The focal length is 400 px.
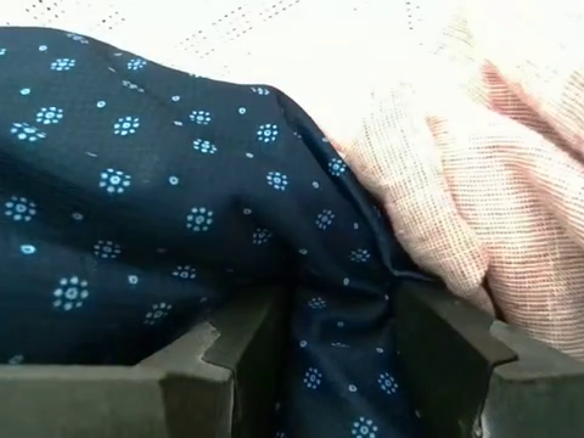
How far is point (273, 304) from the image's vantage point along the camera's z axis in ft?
0.272

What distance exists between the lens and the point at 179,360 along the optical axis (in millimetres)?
60

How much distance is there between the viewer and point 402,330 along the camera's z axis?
9.7 cm

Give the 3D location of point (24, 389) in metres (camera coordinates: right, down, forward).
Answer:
(-0.024, 0.015, 0.035)

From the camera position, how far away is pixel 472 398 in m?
0.067

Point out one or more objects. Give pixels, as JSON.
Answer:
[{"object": "pink garment", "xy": [535, 208]}, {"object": "navy cloth", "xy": [85, 183]}, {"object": "navy dotted garment", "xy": [343, 318]}]

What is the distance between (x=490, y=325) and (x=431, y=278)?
0.071 ft

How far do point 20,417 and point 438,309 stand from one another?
0.070m

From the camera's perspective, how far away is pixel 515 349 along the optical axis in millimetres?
62

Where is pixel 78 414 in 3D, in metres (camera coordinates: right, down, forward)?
(-0.019, 0.017, 0.035)

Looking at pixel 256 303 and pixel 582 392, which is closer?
pixel 582 392

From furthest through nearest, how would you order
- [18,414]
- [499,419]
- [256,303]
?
[256,303] → [499,419] → [18,414]

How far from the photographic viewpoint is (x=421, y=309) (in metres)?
0.086

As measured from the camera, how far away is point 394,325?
99mm

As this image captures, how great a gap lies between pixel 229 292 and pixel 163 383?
4.9 cm

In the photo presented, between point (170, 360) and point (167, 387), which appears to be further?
point (170, 360)

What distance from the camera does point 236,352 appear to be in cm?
6.2
